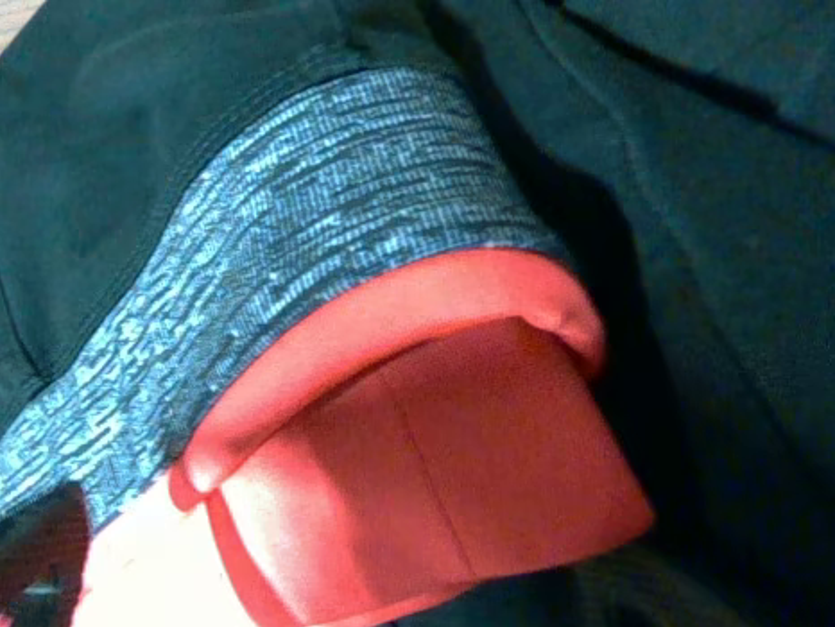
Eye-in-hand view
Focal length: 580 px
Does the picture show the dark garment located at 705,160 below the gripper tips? No.
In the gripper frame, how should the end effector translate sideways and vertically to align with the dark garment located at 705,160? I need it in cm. Right: 6.4 centimetres and up: 5.5 centimetres.
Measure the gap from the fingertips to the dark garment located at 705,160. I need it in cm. 8.9 centimetres.
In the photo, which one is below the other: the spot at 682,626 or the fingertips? The spot at 682,626.
